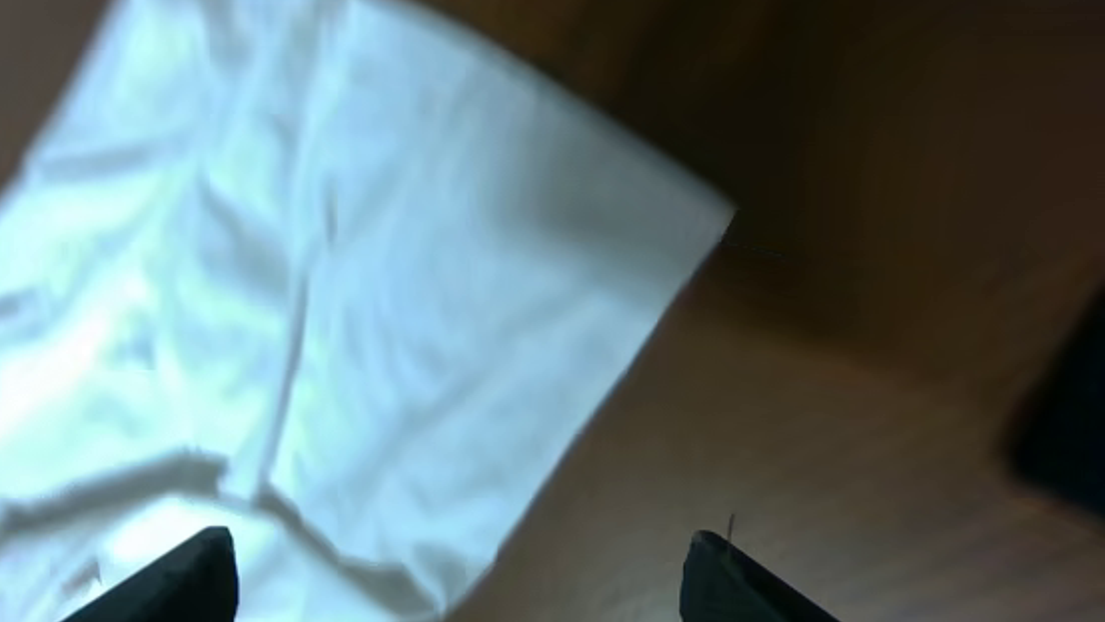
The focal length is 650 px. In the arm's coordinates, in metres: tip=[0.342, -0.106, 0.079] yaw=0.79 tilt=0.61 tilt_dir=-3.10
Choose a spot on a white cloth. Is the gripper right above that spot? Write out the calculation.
White cloth: at (330, 263)
Spot straight below the gripper: (613, 463)
Gap right in the picture ~ -0.097 m
Gap up in the picture ~ 0.058 m
Picture right, in the arm's axes = (cos(yaw), sin(yaw)) = (cos(0.79), sin(0.79)) = (0.704, 0.710)
Picture up, in the arm's axes = (-sin(yaw), cos(yaw)) = (-0.710, 0.704)
Move = gap right * picture right + gap up * picture up = -0.097 * (0.704, 0.710) + 0.058 * (-0.710, 0.704) = (-0.109, -0.028) m
Goal = tip + move = (0.342, -0.106) + (-0.109, -0.028) = (0.233, -0.134) m
Length of the move = sqrt((-0.109)**2 + (-0.028)**2) = 0.113 m
Lined up (within 0.02 m)? 0.113 >= 0.02, so no
